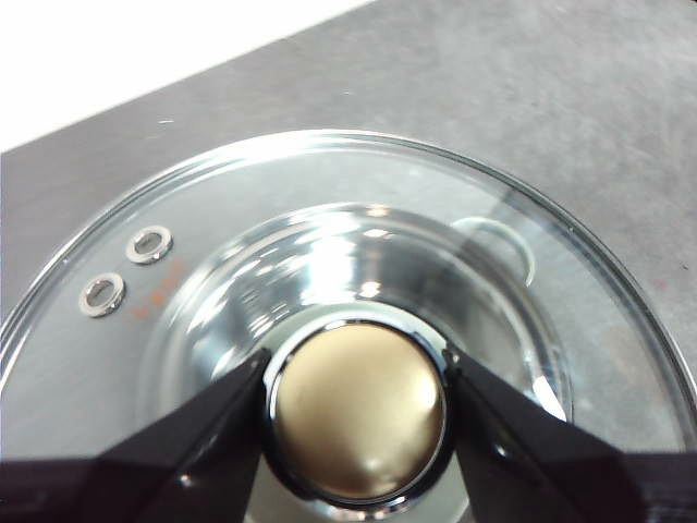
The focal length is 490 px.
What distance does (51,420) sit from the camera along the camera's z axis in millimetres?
170

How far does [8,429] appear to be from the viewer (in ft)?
0.54

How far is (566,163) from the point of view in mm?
559

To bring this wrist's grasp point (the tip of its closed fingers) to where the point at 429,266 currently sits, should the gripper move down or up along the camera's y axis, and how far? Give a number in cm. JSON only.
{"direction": "up", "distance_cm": 2.5}

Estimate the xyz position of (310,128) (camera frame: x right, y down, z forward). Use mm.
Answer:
(-54, -158, 581)

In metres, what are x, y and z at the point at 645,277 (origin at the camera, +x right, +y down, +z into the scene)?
(0.280, 0.015, 0.483)

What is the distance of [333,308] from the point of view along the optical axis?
4.51 inches

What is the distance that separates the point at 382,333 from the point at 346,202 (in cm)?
9.0

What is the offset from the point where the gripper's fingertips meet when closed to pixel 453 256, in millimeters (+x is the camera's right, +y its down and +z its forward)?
(36, -29, 49)

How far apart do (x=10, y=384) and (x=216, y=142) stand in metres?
0.44

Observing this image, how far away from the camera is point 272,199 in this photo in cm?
19.1

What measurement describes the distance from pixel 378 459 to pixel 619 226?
501mm

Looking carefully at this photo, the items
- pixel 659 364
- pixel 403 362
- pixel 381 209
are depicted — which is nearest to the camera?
pixel 403 362

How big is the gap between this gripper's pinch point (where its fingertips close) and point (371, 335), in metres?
0.03

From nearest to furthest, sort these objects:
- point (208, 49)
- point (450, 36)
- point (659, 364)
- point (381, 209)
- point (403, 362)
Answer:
point (403, 362) < point (659, 364) < point (381, 209) < point (208, 49) < point (450, 36)

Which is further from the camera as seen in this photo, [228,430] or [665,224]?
[665,224]

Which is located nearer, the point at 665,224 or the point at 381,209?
the point at 381,209

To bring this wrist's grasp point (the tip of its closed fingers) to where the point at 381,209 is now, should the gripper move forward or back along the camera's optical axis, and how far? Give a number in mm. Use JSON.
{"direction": "forward", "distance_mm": 55}

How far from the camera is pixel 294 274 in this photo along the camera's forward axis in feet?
0.61

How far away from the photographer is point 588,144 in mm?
575

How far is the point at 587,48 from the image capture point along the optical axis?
67.1cm

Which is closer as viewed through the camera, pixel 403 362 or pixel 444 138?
pixel 403 362

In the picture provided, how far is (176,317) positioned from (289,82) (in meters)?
0.51

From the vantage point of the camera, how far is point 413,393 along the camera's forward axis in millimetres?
103

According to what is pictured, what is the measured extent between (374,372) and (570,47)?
708 millimetres

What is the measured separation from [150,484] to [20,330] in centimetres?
12.9

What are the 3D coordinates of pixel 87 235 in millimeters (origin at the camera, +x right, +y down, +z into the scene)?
(-95, -9, 176)
